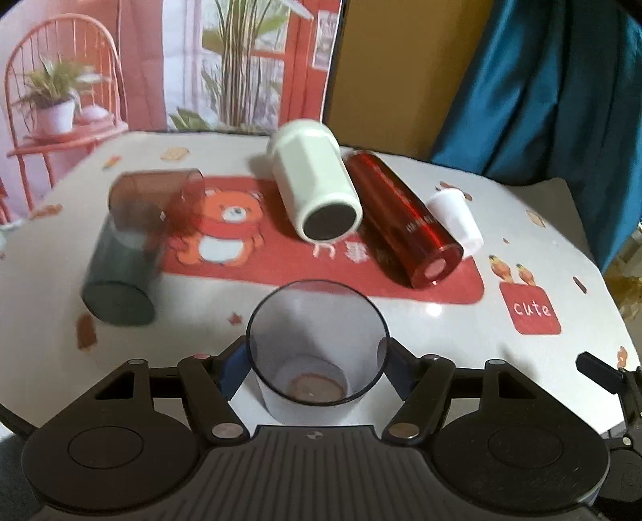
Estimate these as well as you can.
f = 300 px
1. Is the x-value of the red bottle at (429, 254) larger than that of the white tumbler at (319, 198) in the image?
yes
2. Would a robot be mistaken if it reported that the cartoon bear appears left of the red bottle at (429, 254) in the camera image?
no
